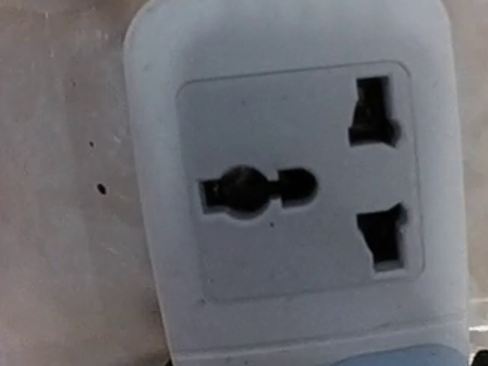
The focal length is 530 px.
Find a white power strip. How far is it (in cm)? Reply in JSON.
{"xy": [295, 123], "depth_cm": 7.2}
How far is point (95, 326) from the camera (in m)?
0.103
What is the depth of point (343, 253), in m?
0.074
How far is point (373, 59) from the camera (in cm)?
7.3
